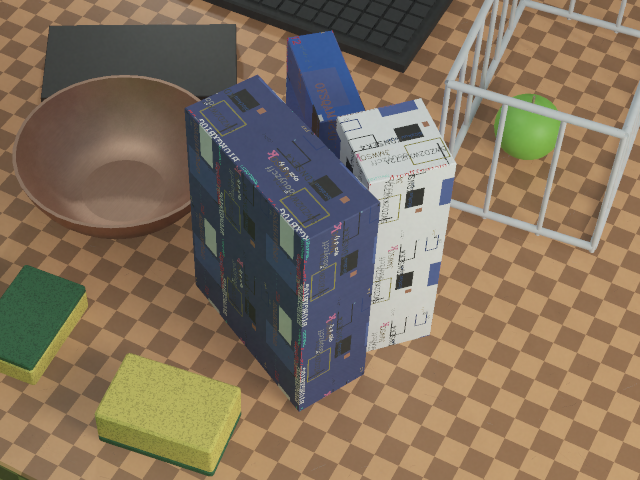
Question: Tell me the distance from the viewpoint to the spot at pixel <47, 302>. [millimetres] Leave out the unit.
Answer: 1103

Question: From the viewpoint of this shot, is the box located at <408, 211> under 690 millimetres away? Write 1 for yes and 0 for no.
Answer: 0

Question: what depth is the sponge located at <37, 321> at
[millimetres] Leave out the unit.
Answer: 1090

Question: Does the bowl located at <108, 156> fall at a range of less than 500 millimetres from the camera? Write 1 for yes and 0 for no.
Answer: 0

Question: Give the depth of the spot at pixel <171, 28> relative to the camera. [millimetres] Leave out the unit.
Answer: 1314

Question: From where this photo was taken, how far away is the spot at pixel <252, 304>? [millimetres] Leave out the unit.
Answer: 1055

